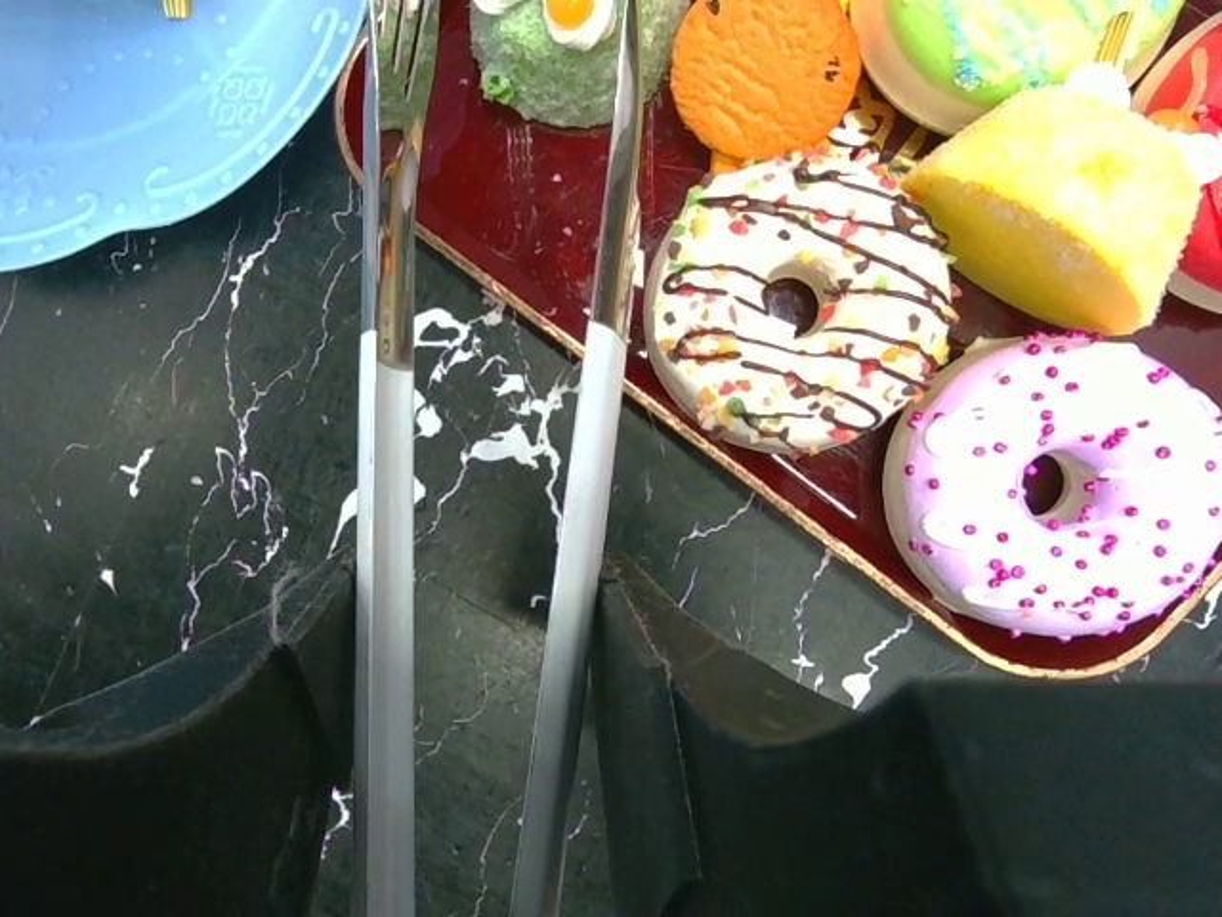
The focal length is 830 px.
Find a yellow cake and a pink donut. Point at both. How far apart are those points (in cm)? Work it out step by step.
Yellow cake: at (1056, 191), depth ≈ 15.2 cm
Pink donut: at (1068, 572), depth ≈ 17.5 cm
Gap across the image ≈ 7.5 cm
Depth gap = 17.5 − 15.2 = 2.3 cm
Total distance = √(gap across the image² + depth gap²) = √(7.5² + 2.3²) = 7.8 cm
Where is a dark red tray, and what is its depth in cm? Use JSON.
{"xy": [510, 191], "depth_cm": 22.4}
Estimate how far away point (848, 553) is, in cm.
19.6
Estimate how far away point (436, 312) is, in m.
0.231
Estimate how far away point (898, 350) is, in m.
0.179
